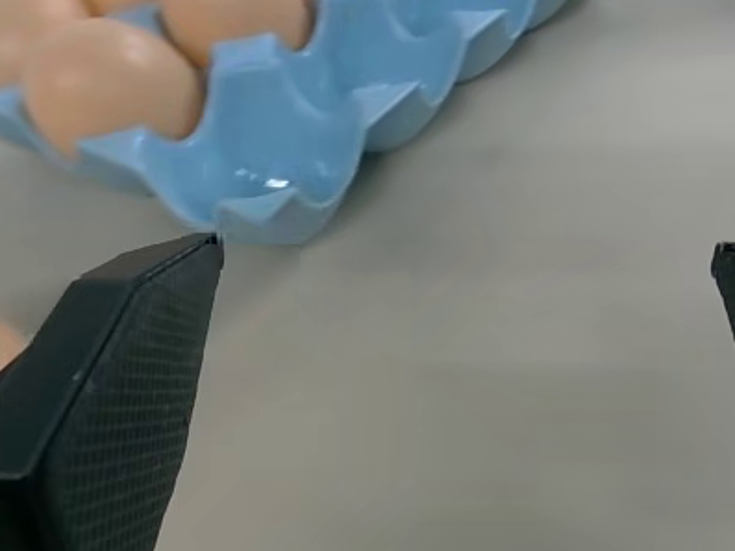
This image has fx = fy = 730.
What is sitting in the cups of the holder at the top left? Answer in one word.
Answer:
Eggs
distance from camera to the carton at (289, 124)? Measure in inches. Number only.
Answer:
7.5
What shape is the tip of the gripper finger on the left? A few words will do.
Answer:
Angular, tapering to a point
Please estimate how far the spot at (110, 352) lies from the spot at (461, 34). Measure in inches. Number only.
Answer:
6.2
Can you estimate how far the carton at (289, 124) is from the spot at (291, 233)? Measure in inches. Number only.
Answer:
1.4
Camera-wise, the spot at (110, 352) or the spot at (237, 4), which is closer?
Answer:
spot at (110, 352)
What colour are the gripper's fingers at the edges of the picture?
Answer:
The gripper's fingers are black.
